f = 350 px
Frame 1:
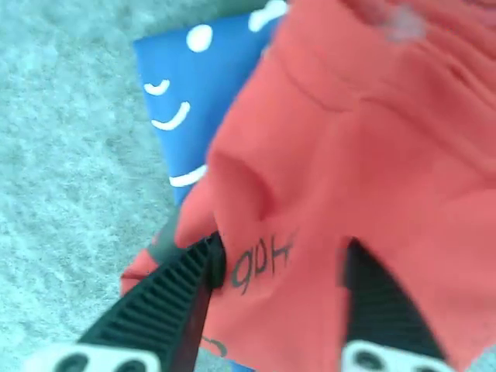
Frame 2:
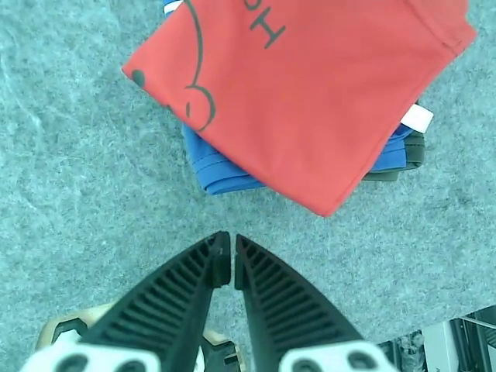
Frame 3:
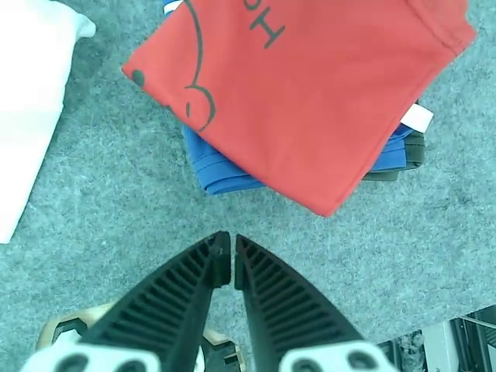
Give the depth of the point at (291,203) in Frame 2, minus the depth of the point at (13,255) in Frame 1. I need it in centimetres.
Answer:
5.9 centimeters
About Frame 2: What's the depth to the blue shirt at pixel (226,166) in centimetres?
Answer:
approx. 20.8 centimeters
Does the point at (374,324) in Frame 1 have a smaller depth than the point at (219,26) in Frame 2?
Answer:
yep
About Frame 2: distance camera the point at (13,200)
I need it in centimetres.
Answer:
approx. 22.5 centimeters
